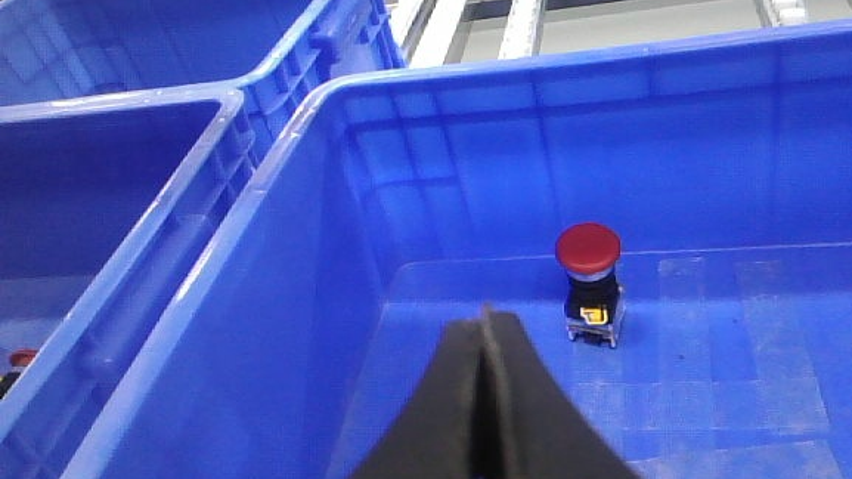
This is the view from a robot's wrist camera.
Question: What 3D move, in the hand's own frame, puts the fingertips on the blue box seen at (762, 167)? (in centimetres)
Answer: right by 17.9 centimeters, down by 8.7 centimeters, forward by 33.3 centimeters

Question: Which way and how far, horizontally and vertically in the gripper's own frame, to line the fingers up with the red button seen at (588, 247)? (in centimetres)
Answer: right by 6.6 centimeters, down by 12.1 centimeters

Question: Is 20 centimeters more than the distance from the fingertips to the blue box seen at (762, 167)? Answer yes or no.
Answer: no

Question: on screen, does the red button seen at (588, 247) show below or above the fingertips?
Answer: above

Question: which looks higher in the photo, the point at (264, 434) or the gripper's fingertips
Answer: the gripper's fingertips

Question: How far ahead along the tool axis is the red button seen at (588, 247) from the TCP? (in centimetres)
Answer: 28.9 centimeters

